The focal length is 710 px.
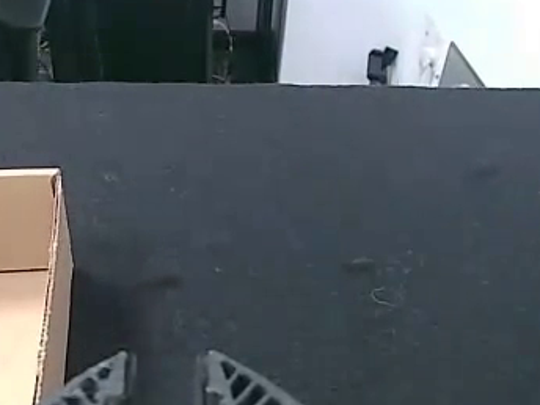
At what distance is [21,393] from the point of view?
0.251 meters

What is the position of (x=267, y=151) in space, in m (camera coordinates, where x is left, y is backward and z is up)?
(0.001, -0.378, 0.027)

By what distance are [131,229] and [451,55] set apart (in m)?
0.996

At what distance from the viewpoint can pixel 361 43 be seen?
166.8 cm

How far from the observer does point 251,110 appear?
406 mm

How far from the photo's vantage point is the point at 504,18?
1047mm

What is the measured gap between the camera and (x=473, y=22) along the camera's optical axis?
3.758 ft

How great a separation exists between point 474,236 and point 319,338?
9.7 centimetres

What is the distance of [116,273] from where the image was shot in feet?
0.997

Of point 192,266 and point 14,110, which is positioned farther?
point 14,110

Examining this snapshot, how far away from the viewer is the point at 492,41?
108.7cm

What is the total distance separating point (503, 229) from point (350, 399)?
0.404 feet

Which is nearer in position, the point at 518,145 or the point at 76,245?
the point at 76,245

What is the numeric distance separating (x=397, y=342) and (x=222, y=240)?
0.091m

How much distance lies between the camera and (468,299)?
304 mm

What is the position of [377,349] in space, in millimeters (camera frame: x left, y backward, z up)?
(-42, -281, -58)
